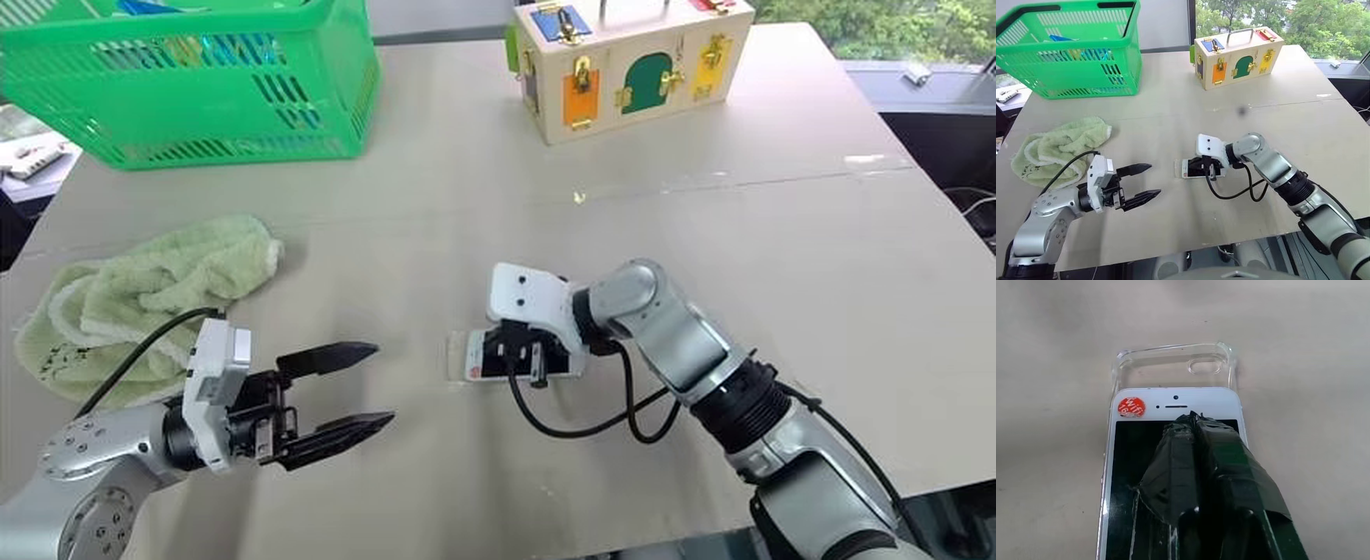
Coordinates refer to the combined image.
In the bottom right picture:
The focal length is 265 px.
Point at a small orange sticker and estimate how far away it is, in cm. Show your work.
Location: (1131, 407)
Opposite edges: (1117, 407), (1145, 407)
Size in pixels = 1145 - 1117 = 28 px
Real size ≈ 1.2 cm
Depth = focal length * real size / size in pixels = 265 * 1.2 / 28 = 11.4 cm
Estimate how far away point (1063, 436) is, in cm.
11.0
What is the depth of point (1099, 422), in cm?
11.5
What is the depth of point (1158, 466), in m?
0.07
